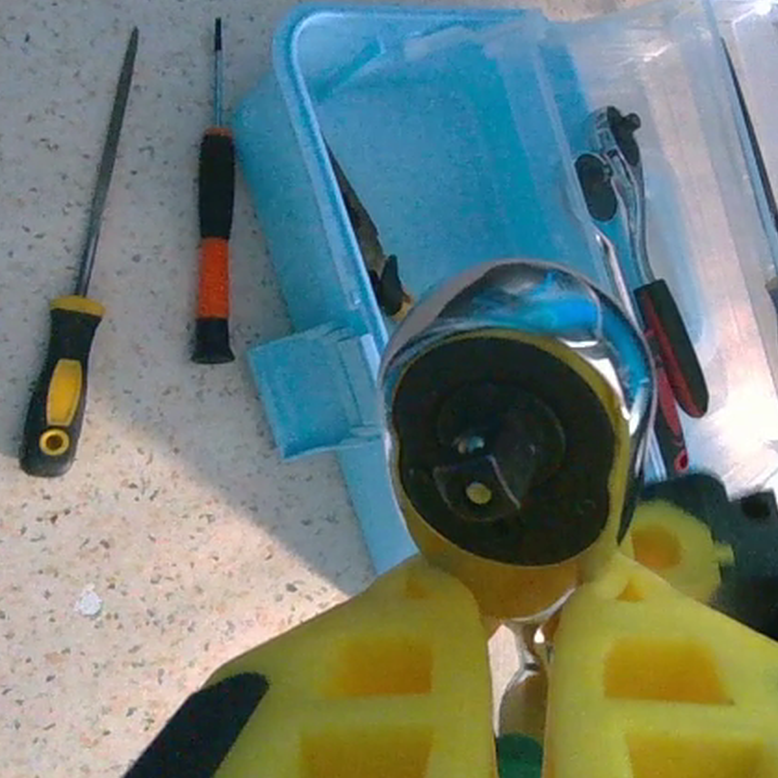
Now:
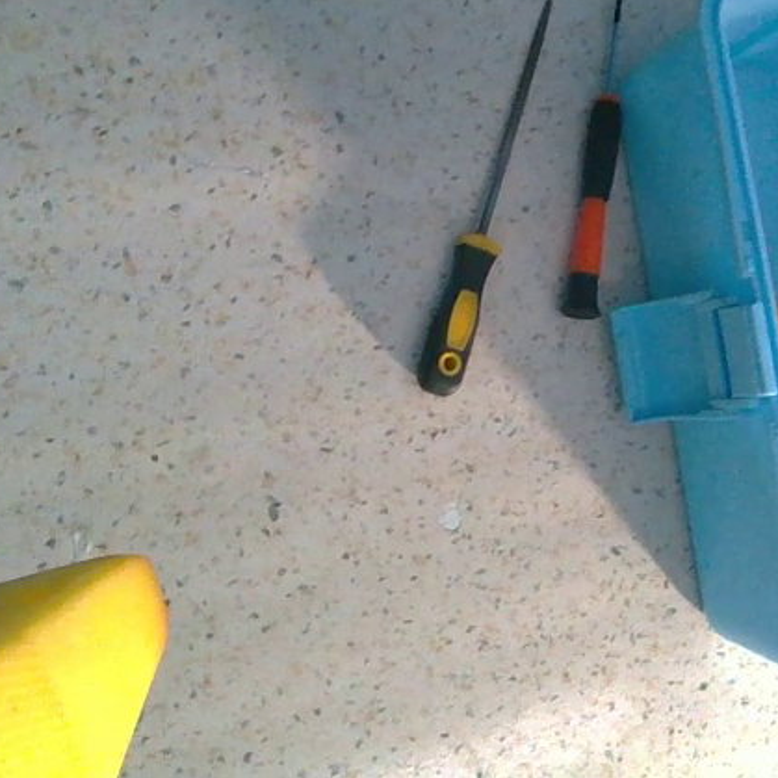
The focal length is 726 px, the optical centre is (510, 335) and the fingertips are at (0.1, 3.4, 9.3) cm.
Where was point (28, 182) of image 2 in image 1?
out of view
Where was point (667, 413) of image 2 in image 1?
[317, 445]
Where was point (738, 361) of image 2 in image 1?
[361, 390]
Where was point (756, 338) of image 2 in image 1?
[369, 368]
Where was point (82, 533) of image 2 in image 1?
out of view
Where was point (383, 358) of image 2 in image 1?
out of view
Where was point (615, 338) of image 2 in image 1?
[256, 379]
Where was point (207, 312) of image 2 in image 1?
out of view
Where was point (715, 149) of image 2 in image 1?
[308, 184]
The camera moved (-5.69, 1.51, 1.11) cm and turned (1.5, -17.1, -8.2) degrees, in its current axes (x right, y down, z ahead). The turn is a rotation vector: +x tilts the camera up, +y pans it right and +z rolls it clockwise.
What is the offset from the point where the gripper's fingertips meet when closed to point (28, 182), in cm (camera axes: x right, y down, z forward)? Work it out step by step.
Match in image 1: out of view, so can't triangulate
Depth by eye ≈ 22.0 cm
Right of the camera ≈ -14.8 cm
Down from the camera ≈ -4.7 cm
From the fingertips = (right, down, depth) − fingertips = (-14.8, -4.7, 22.0) − (0.1, 3.4, 9.3) = (-14.9, -8.1, 12.7) cm
Between the fingers? no
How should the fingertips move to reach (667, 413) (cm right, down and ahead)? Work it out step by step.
Match in image 1: (317, 445)
Lens distortion: small
Without the rotation = (317, 445) rotated by (-1.5, 17.1, 8.2) degrees = (523, 448)
Disparity in x = 523 − 667 = -144 px
Pixels from centre = 523 − 510 = 13 px
Depth = (focal length × move right − pixels from centre × move ahead) / disparity = (726 × (-5.69) − 13 × 1.11) / (-144) = (-4130.94 − 14.43) / (-144) = -4145.37 / (-144) = 28.8 cm
Right of the camera = (x − centre x) × depth / focal length = (667 − 510) × 28.8 / 726 = 6.2 cm
Down from the camera = (y − centre y) × depth / focal length = (413 − 335) × 28.8 / 726 = 3.1 cm
From the fingertips = (right, down, depth) − fingertips = (6.2, 3.1, 28.8) − (0.1, 3.4, 9.3) = (6.1, -0.3, 19.5) cm
Between the fingers? no
